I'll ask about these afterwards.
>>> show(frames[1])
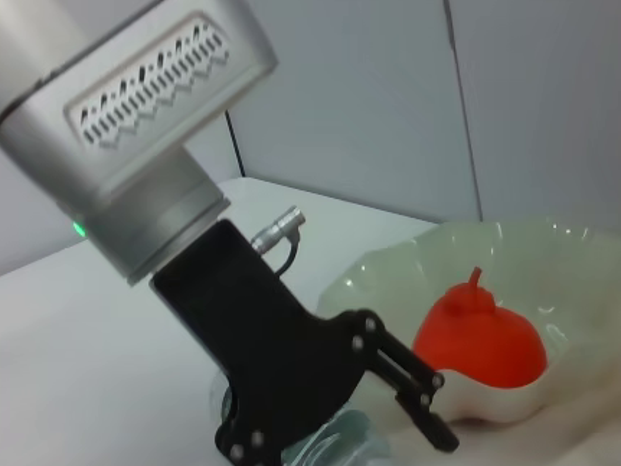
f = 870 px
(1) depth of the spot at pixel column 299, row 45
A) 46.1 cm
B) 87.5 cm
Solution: B)
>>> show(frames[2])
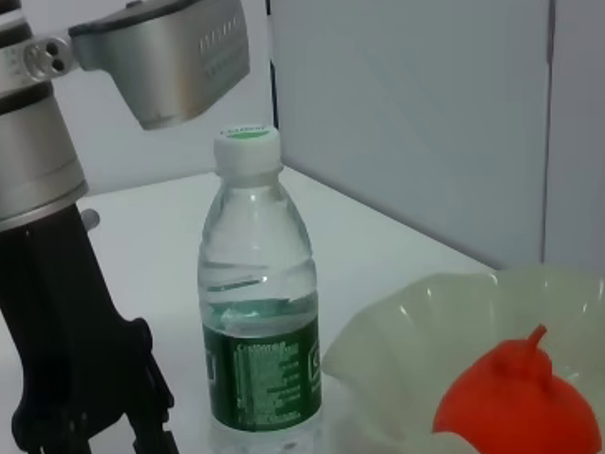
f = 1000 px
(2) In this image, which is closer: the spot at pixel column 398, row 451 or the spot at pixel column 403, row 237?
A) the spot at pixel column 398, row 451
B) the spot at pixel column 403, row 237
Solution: A)
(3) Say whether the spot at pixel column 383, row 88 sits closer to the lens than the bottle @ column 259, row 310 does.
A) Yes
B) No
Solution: B)
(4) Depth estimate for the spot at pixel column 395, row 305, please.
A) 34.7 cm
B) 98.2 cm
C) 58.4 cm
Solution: C)
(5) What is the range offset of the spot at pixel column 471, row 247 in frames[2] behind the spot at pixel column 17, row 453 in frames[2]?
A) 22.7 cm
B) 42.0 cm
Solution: A)
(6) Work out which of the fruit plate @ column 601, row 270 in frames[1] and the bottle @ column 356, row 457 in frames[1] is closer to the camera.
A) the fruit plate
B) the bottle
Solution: B)
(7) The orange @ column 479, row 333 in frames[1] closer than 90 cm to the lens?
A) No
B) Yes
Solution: B)
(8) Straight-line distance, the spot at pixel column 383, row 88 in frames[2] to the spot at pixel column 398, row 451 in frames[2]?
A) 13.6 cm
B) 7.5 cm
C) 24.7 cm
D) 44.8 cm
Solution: D)
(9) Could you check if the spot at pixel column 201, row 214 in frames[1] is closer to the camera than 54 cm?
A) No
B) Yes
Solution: B)
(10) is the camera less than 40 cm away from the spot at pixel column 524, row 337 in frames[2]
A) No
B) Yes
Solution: A)
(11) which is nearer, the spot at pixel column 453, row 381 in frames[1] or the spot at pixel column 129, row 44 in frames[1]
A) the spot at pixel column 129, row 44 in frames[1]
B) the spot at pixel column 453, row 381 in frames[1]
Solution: A)
